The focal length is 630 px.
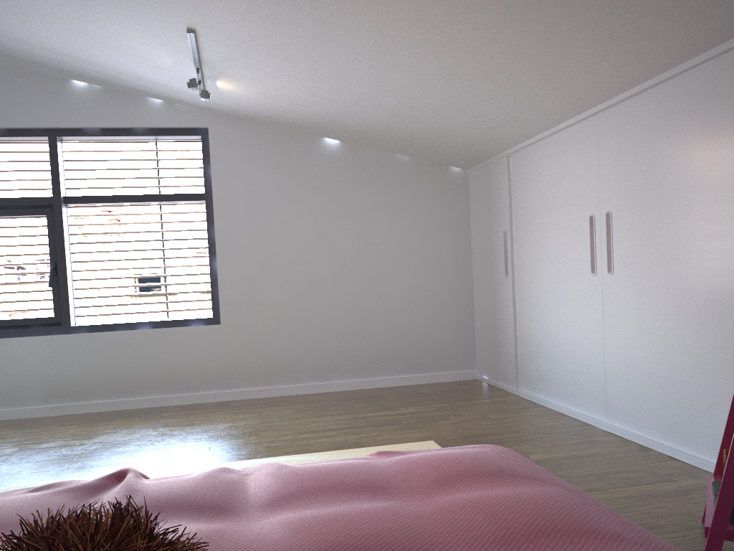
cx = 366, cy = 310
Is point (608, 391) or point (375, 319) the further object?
point (375, 319)

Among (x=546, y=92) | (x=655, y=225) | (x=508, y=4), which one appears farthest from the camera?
(x=546, y=92)

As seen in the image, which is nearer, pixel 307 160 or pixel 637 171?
pixel 637 171

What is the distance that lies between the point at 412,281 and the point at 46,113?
9.96ft

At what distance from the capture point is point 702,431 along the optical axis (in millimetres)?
2801

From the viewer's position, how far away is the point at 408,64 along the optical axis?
328cm

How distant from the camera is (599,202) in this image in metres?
3.48

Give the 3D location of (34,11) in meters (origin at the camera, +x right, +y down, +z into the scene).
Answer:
(-1.81, -1.63, 3.45)

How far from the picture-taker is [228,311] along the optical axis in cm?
496

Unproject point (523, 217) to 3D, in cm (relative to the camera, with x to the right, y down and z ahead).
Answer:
(109, -64, 440)

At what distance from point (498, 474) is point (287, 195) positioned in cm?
394

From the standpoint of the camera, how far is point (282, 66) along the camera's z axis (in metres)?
3.63

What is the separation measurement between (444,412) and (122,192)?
9.80 ft

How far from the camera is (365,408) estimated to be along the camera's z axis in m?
4.42

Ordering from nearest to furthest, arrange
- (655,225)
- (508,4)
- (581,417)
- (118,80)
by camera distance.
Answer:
(508,4) < (655,225) < (581,417) < (118,80)

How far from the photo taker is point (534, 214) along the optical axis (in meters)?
4.24

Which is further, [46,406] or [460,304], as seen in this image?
[460,304]

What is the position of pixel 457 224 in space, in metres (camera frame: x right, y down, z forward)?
(0.76, -0.72, 5.31)

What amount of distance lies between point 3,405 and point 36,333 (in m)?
0.57

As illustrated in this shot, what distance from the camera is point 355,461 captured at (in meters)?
1.58

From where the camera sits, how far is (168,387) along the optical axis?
490 centimetres

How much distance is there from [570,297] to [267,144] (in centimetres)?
261

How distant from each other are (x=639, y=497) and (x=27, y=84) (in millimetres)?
4759
